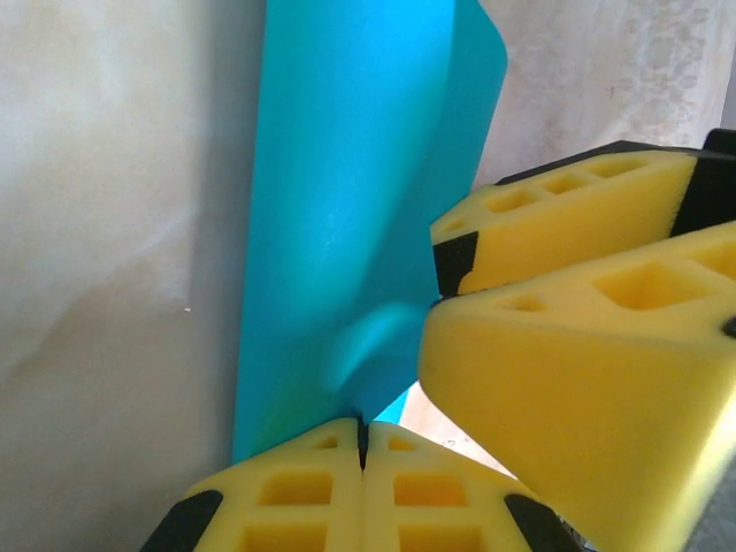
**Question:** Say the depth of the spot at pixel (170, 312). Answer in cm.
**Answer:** Maybe 6.6 centimeters.

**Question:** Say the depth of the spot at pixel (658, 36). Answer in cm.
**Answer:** Maybe 20.5 centimeters.

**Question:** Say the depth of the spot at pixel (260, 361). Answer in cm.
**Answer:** Maybe 7.3 centimeters.

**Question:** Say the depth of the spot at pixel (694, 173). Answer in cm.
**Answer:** Maybe 8.8 centimeters.

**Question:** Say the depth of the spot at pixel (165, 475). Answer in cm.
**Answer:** Maybe 7.1 centimeters.

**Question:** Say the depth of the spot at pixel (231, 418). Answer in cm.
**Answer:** Maybe 7.8 centimeters.

